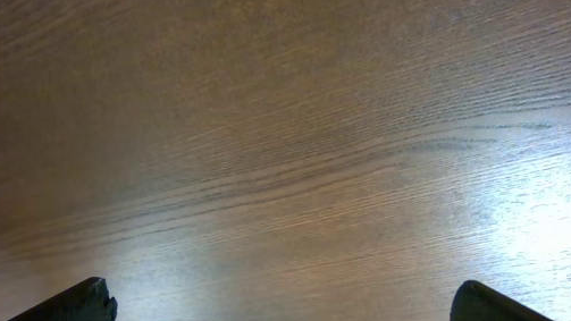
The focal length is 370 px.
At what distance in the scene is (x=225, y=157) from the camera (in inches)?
11.41

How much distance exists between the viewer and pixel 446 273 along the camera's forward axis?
30.6 centimetres

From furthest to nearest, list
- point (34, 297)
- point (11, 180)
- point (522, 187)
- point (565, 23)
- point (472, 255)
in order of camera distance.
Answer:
point (34, 297) → point (11, 180) → point (472, 255) → point (522, 187) → point (565, 23)

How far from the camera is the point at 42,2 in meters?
0.260

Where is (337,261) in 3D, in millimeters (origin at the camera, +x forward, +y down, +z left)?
(315, 87, -45)

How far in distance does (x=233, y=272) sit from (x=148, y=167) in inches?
4.79

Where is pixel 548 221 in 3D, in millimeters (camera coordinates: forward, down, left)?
(276, 46, -198)

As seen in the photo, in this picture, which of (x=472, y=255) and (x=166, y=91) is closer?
(x=166, y=91)

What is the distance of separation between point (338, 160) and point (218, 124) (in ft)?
0.312

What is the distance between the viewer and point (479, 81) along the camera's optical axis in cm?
24.4

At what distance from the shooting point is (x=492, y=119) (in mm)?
253

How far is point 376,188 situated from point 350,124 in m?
0.056

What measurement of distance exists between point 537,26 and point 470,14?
0.041 metres

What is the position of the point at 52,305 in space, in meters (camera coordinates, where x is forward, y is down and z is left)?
(0.073, 0.029, 0.047)

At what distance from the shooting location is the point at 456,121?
256 millimetres

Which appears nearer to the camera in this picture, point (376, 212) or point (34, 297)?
point (376, 212)

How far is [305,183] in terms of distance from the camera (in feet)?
0.951

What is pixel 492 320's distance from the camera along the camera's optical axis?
0.078m

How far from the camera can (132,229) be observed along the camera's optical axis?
0.330m

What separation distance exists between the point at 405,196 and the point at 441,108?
0.072 metres

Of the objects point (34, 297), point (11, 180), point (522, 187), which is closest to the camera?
point (522, 187)

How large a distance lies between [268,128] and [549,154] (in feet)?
0.653

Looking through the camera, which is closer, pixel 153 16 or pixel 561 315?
pixel 153 16
